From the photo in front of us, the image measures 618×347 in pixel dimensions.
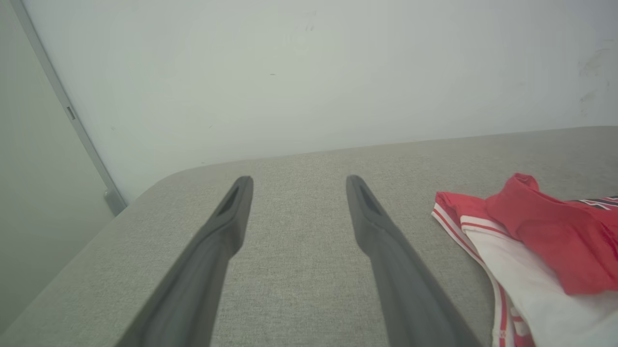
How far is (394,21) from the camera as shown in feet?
1.836

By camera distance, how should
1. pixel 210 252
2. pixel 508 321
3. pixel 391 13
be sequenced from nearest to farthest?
pixel 210 252 < pixel 508 321 < pixel 391 13

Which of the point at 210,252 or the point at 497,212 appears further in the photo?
the point at 497,212

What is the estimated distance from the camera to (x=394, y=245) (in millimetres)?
69

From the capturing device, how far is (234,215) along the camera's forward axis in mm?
84

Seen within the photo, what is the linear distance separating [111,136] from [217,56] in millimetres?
445

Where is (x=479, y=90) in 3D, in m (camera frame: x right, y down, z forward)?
(0.457, -0.202, 0.626)

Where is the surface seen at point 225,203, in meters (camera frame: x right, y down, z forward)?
(-0.032, 0.015, 0.090)

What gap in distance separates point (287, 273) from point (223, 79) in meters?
0.558

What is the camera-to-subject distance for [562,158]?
1.196ft

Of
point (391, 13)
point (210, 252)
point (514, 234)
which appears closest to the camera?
point (210, 252)

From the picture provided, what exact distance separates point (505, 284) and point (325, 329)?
151 millimetres

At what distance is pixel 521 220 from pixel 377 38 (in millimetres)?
517

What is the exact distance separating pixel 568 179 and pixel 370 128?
430 mm

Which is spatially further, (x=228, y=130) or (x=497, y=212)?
(x=228, y=130)

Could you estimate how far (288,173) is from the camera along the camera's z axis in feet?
1.443

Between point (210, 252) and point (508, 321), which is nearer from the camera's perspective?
point (210, 252)

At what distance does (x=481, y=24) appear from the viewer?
1.825 feet

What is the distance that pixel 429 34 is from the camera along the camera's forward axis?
1.872 feet

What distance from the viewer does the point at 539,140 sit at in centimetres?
43.4

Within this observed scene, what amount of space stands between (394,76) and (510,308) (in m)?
0.557

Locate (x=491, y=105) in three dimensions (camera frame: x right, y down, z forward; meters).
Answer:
(0.503, -0.164, 0.642)

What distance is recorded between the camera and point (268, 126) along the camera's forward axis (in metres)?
0.687
